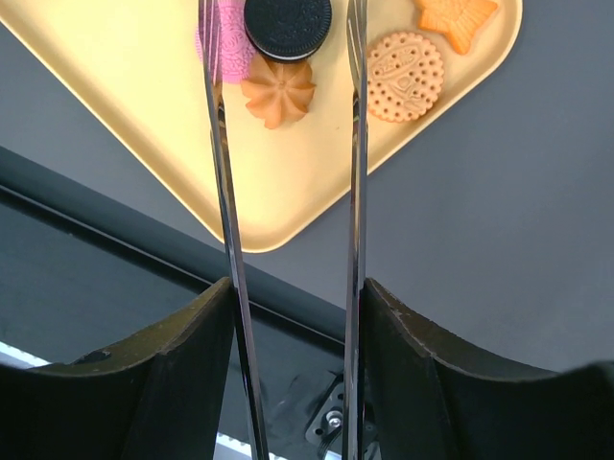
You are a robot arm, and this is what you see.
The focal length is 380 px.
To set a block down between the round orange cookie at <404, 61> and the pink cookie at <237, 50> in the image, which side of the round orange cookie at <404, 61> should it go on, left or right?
Left
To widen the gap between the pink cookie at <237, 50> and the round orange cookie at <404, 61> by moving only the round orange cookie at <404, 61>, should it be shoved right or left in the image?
Right
